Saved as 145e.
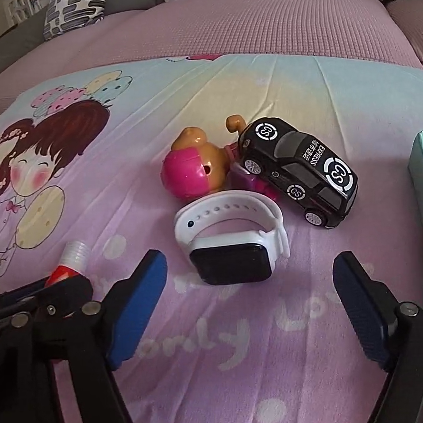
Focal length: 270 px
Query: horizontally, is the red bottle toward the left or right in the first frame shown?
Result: left
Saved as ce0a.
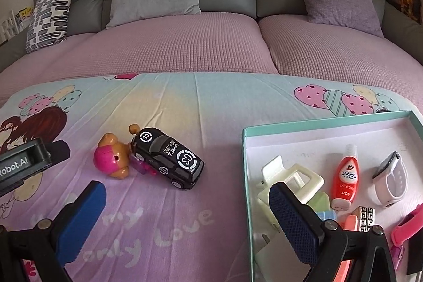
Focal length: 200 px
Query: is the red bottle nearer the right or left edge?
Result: right
